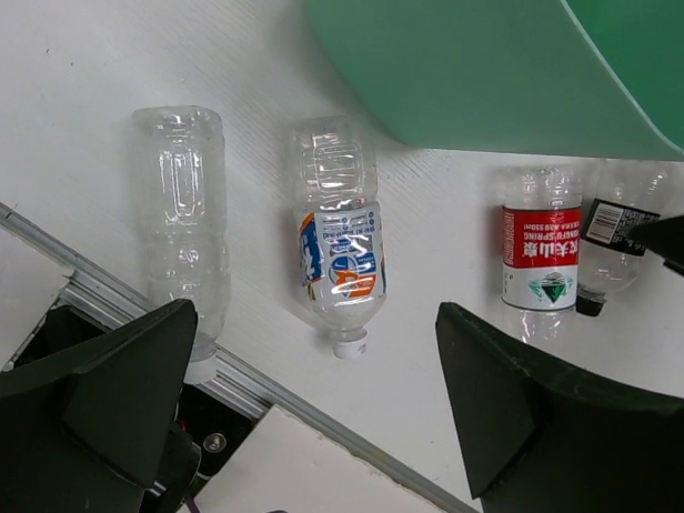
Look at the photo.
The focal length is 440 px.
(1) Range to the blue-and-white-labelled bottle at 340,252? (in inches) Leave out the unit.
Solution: 12.9
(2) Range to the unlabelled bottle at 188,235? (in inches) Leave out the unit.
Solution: 13.0
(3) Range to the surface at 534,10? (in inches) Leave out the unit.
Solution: 5.4
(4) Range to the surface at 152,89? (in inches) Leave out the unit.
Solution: 13.1
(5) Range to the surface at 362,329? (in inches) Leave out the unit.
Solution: 14.9
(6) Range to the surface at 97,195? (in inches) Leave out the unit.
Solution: 13.3
